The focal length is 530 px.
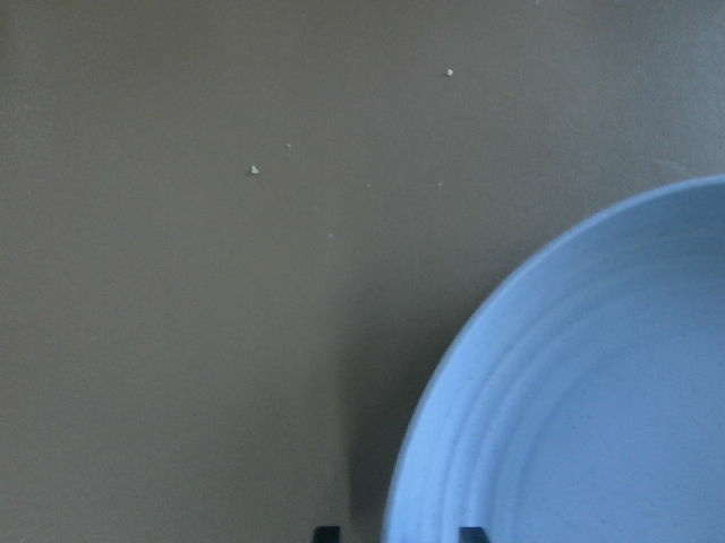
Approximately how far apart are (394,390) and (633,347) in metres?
0.080

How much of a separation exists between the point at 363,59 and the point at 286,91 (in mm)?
28

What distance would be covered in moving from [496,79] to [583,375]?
104mm

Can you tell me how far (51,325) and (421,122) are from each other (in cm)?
13.7

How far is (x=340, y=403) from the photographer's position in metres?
0.171

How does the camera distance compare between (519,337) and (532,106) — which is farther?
(532,106)

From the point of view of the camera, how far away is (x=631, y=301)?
0.171 metres

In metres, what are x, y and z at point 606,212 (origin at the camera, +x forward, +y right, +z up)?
(0.155, 0.071, 0.018)

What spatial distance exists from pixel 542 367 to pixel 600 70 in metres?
0.106

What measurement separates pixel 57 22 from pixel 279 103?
3.06 inches

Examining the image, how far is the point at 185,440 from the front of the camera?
0.167m

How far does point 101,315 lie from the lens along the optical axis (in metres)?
0.168

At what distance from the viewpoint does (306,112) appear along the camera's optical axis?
0.580 feet

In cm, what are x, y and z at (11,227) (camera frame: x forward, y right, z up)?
(16.8, -11.2, 1.5)

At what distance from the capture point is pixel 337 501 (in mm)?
169

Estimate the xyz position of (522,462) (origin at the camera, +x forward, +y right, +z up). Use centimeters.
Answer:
(16.8, 5.1, -6.0)

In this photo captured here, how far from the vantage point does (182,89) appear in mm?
174

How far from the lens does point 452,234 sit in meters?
0.178

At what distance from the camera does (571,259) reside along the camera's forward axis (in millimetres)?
157
